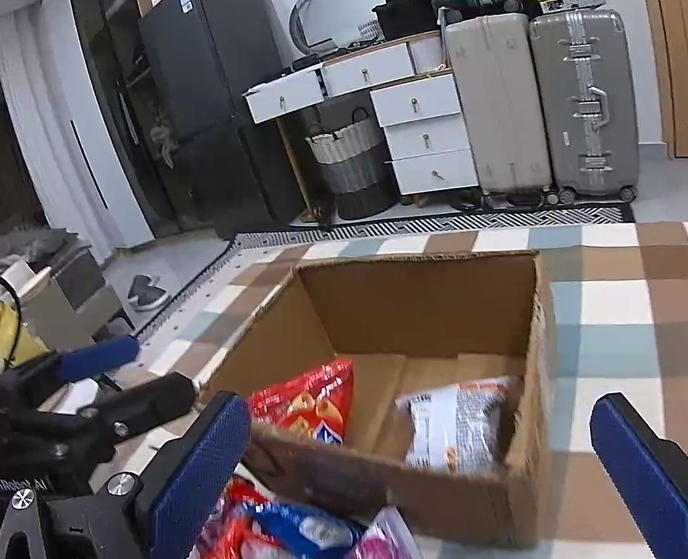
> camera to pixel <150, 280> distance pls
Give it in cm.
Approximately 261.6 cm.
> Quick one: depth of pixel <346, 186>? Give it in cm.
The depth is 224.8 cm.
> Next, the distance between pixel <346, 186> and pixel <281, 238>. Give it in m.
About 0.533 m apart.
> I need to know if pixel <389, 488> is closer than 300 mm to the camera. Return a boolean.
True
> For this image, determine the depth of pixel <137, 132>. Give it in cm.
Around 290.6 cm.
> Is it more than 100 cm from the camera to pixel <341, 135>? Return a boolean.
True
